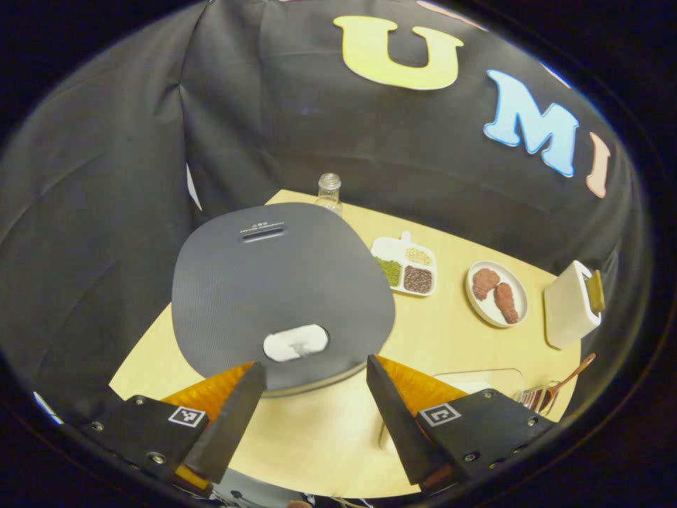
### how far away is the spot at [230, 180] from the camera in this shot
It's roughly 0.707 m from the lens.

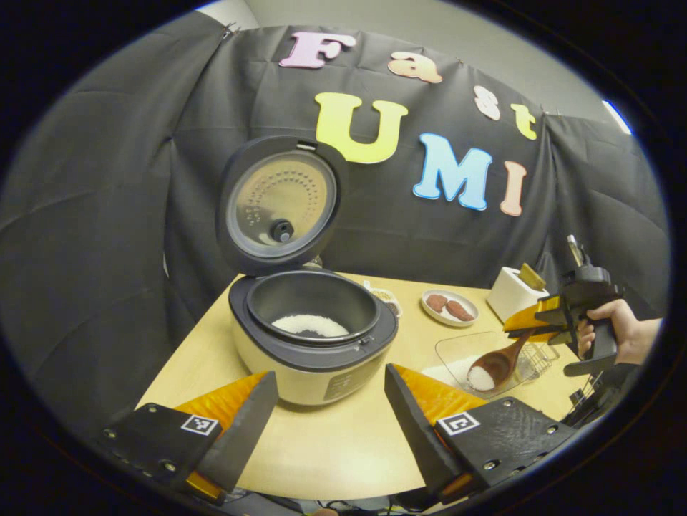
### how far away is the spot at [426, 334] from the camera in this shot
It's roughly 0.562 m from the lens.

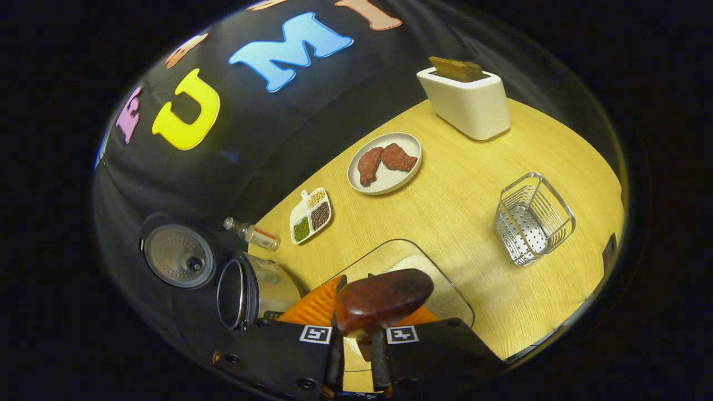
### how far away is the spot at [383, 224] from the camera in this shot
It's roughly 0.353 m from the lens.

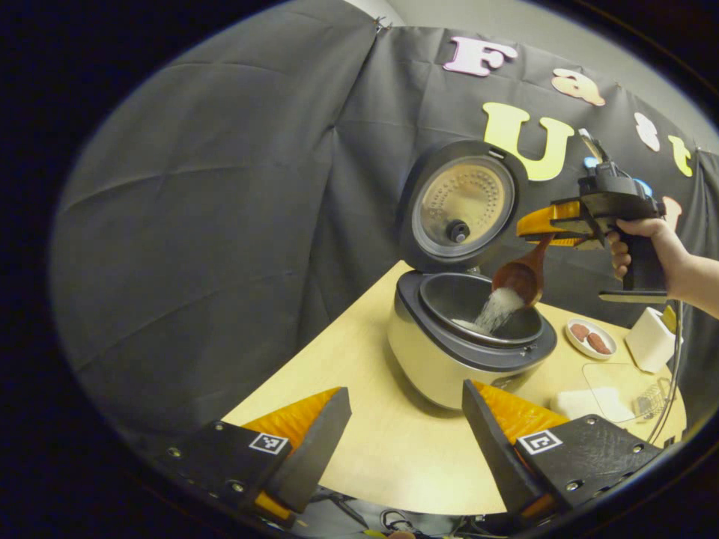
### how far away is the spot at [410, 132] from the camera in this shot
It's roughly 0.712 m from the lens.

